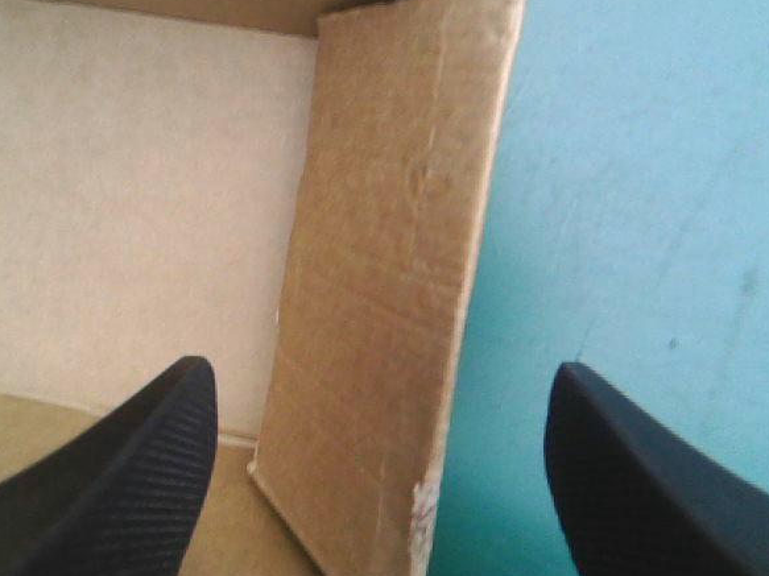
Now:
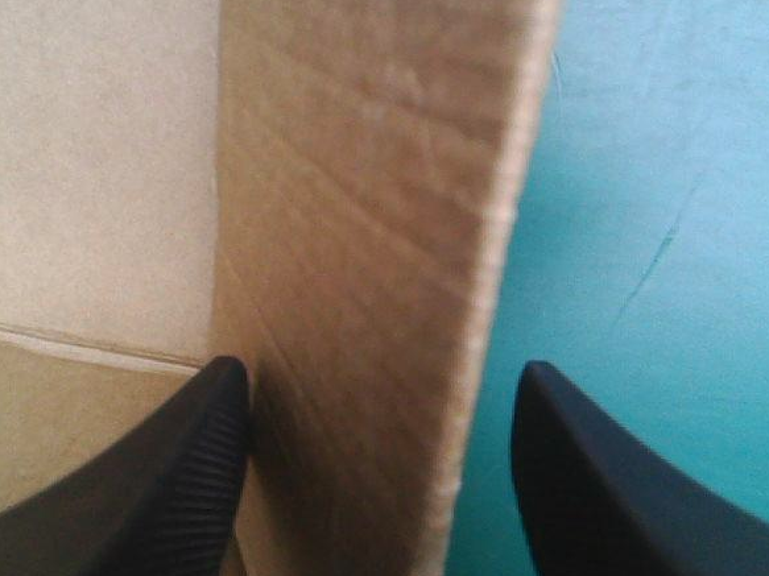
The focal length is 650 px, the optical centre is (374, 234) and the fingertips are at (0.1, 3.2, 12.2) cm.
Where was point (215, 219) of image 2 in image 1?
[277, 339]
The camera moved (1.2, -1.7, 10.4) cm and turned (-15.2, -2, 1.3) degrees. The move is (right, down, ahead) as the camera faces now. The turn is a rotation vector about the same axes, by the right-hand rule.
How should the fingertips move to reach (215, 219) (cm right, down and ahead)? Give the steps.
Match in image 1: (277, 339)
Lens distortion: small
With the camera's turn undone = (277, 339) rotated by (15.2, 2, -1.3) degrees = (301, 167)
Disparity in x = 301 - 215 = 86 px
Pixels from centre = 301 - 374 = -73 px
Depth = (focal length * move right - pixels from centre * move ahead) / disparity = (650 * 1.2 - (-73) * 10.4) / 86 = (780 - (-759.2)) / 86 = 1539.2 / 86 = 17.9 cm
Right of the camera = (x - centre x) * depth / focal length = (215 - 374) * 17.9 / 650 = -4.4 cm
Down from the camera = (y - centre y) * depth / focal length = (219 - 234) * 17.9 / 650 = -0.4 cm
From the fingertips = (right, down, depth) - fingertips = (-4.4, -0.4, 17.9) - (0.1, 3.2, 12.2) = (-4.5, -3.6, 5.7) cm
Between the fingers? no
